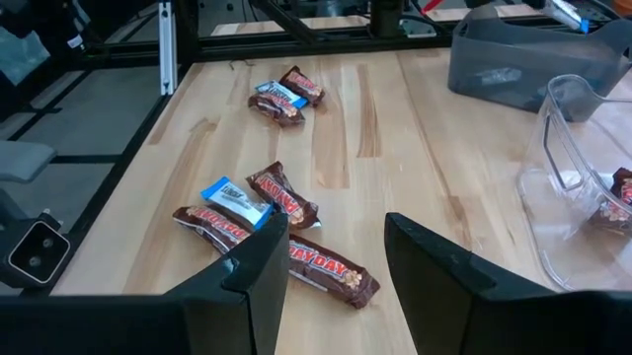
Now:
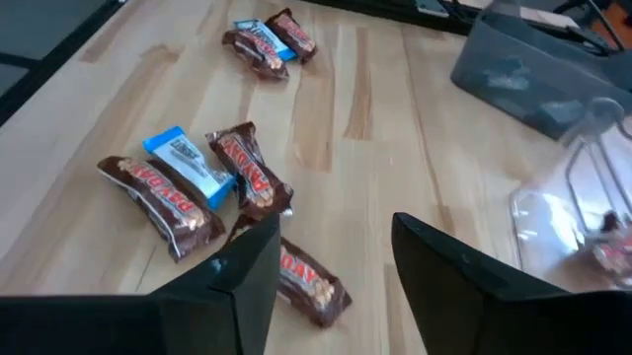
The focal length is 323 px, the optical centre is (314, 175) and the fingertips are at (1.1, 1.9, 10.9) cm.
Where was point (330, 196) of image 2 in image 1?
[351, 206]
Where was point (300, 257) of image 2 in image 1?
[331, 256]
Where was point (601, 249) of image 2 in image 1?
[608, 207]
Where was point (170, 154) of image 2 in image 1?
[221, 197]
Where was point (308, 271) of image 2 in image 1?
[339, 265]
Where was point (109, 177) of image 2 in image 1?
[181, 221]
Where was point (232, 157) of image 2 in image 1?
[267, 190]
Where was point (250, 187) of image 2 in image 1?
[284, 211]
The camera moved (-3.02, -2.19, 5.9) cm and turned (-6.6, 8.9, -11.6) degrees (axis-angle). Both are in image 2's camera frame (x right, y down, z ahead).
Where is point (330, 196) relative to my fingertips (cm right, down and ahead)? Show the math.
Same point in image 1: (351, 206)
Lens distortion: small
Without the rotation = (351, 206) rotated by (6.6, -8.9, 11.6) degrees = (298, 171)
Disparity in x = 298 - 330 = -32 px
Pixels from centre = 298 - 314 = -16 px
Depth = (focal length * move right - pixels from centre * move ahead) / disparity = (323 * (-3.02) - (-16) * 5.9) / (-32) = (-975.46 - (-94.4)) / (-32) = -881.06 / (-32) = 27.5 cm
Right of the camera = (x - centre x) * depth / focal length = (330 - 314) * 27.5 / 323 = 1.4 cm
Down from the camera = (y - centre y) * depth / focal length = (196 - 175) * 27.5 / 323 = 1.8 cm
Offset = (right, down, depth) - fingertips = (1.4, 1.8, 27.5) - (1.1, 1.9, 10.9) = (0.3, -0.1, 16.6) cm
Between the fingers? no
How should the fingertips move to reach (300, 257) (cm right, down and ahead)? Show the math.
Same point in image 1: (331, 256)
Lens distortion: small
Without the rotation = (331, 256) rotated by (6.6, -8.9, 11.6) degrees = (268, 215)
Disparity in y = 215 - 257 = -42 px
Pixels from centre = 215 - 175 = 40 px
Depth = (focal length * move down - pixels from centre * move ahead) / disparity = (323 * (-2.19) - 40 * 5.9) / (-42) = (-707.37 - 236) / (-42) = -943.37 / (-42) = 22.5 cm
Right of the camera = (x - centre x) * depth / focal length = (300 - 314) * 22.5 / 323 = -1.0 cm
Down from the camera = (y - centre y) * depth / focal length = (257 - 175) * 22.5 / 323 = 5.7 cm
Offset = (right, down, depth) - fingertips = (-1.0, 5.7, 22.5) - (1.1, 1.9, 10.9) = (-2.1, 3.8, 11.6) cm
Between the fingers? no
